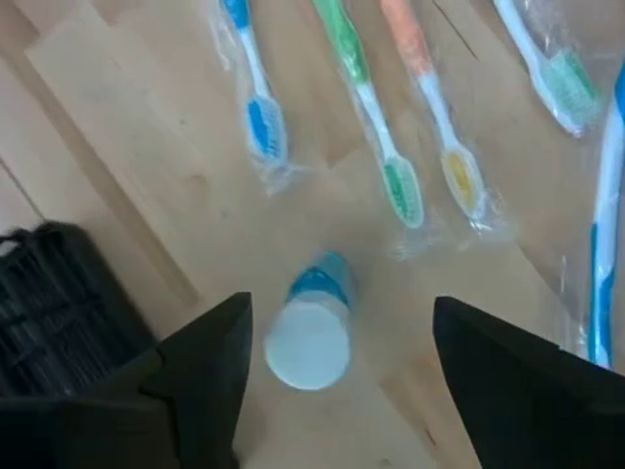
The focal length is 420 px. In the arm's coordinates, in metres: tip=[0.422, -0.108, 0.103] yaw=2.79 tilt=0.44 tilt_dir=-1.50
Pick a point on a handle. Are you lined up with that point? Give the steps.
Handle: at (341, 30)
Going straight down, the gripper lands at: (344, 311)
Gap right in the image ≈ -0.008 m
Gap up in the image ≈ 0.117 m
Image right, in the arm's axes = (cos(yaw), sin(yaw)) = (cos(2.79), sin(2.79)) = (-0.939, 0.344)
Image up, in the arm's axes = (-sin(yaw), cos(yaw)) = (-0.344, -0.939)
Move = gap right · image right + gap up · image up = -0.008 · (-0.939, 0.344) + 0.117 · (-0.344, -0.939) = (-0.033, -0.113) m
Goal = tip + move = (0.422, -0.108) + (-0.033, -0.113) = (0.389, -0.221) m
Distance to move = √((-0.033)² + (-0.113)²) = 0.118 m
Lined up (within 0.02 m)? 0.118 ≥ 0.02, so no
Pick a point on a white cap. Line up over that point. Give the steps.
White cap: at (306, 343)
Going straight down, the gripper lands at: (344, 311)
Gap right in the image ≈ -0.009 m
Gap up in the image ≈ -0.008 m
Image right, in the arm's axes = (cos(yaw), sin(yaw)) = (cos(2.79), sin(2.79)) = (-0.939, 0.344)
Image up, in the arm's axes = (-sin(yaw), cos(yaw)) = (-0.344, -0.939)
Move = gap right · image right + gap up · image up = -0.009 · (-0.939, 0.344) + (-0.008) · (-0.344, -0.939) = (0.011, 0.004) m
Goal = tip + move = (0.422, -0.108) + (0.011, 0.004) = (0.433, -0.104) m
Distance to move = √(0.011² + 0.004²) = 0.012 m
Lined up to begin with (within 0.02 m)? 0.012 < 0.02, so yes
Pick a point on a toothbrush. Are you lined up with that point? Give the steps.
Toothbrush: at (401, 183)
Going straight down, the gripper lands at: (344, 311)
Gap right in the image ≈ 0.018 m
Gap up in the image ≈ 0.048 m
Image right, in the arm's axes = (cos(yaw), sin(yaw)) = (cos(2.79), sin(2.79)) = (-0.939, 0.344)
Image up, in the arm's axes = (-sin(yaw), cos(yaw)) = (-0.344, -0.939)
Move = gap right · image right + gap up · image up = 0.018 · (-0.939, 0.344) + 0.048 · (-0.344, -0.939) = (-0.033, -0.039) m
Goal = tip + move = (0.422, -0.108) + (-0.033, -0.039) = (0.389, -0.147) m
Distance to move = √((-0.033)² + (-0.039)²) = 0.051 m
Lined up (within 0.02 m)? 0.051 ≥ 0.02, so no
